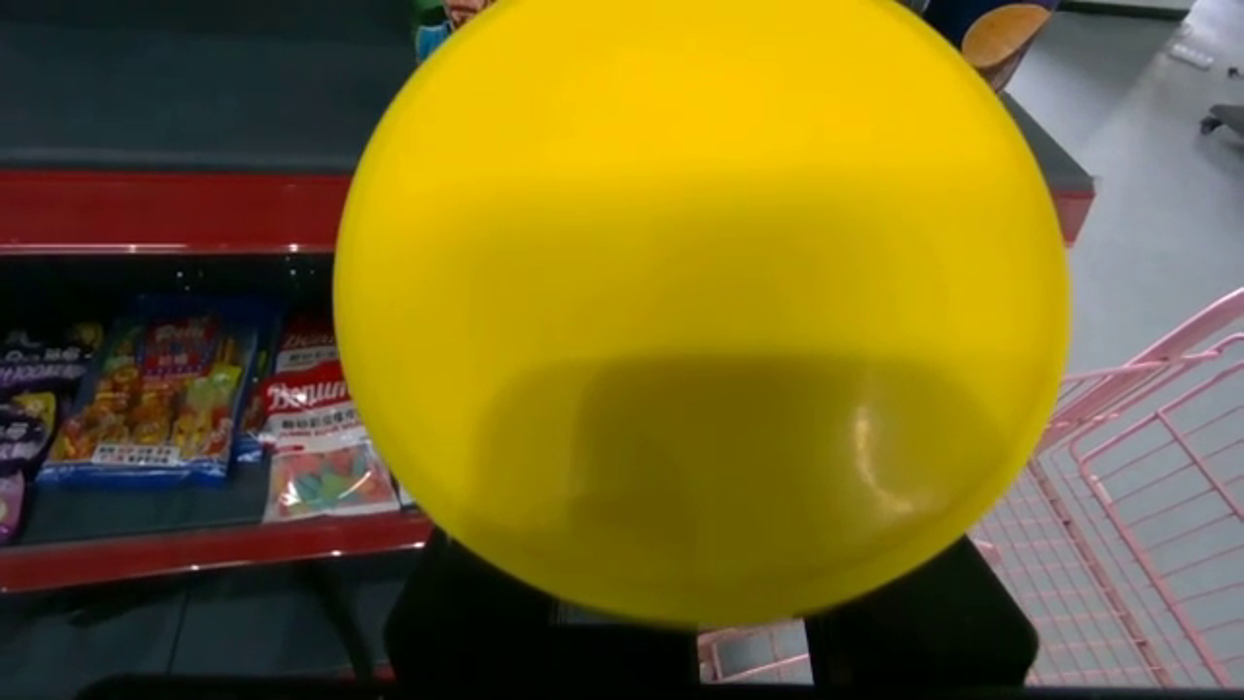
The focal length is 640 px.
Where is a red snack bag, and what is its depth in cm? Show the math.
Pixel: (331, 479)
Edge pixels: (319, 364), (331, 514)
Apparent size = √((331 - 319)² + (514 - 364)²) = 150 px
Physical size ≈ 16.6 cm
Distance = focal length · physical size / apparent size = 640 · 16.6 / 150 = 70.8 cm
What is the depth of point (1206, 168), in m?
2.163
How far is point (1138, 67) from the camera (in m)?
2.507
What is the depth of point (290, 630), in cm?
92.8
